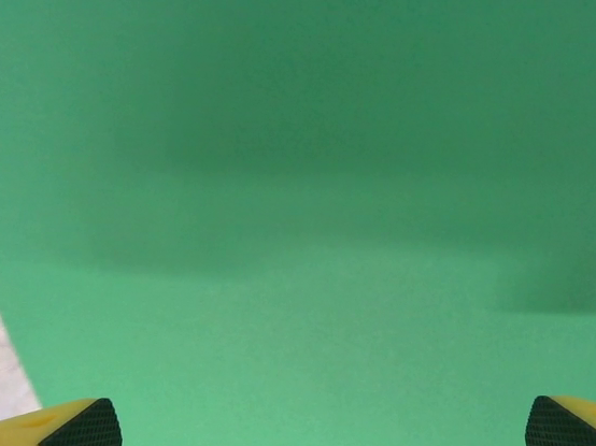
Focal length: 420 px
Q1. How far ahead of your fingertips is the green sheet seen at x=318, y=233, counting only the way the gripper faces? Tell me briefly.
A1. Roughly 3.5 cm.

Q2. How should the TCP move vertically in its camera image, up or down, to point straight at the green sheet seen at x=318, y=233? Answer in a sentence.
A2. Go up.

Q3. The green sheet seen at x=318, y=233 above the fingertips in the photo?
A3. Yes.

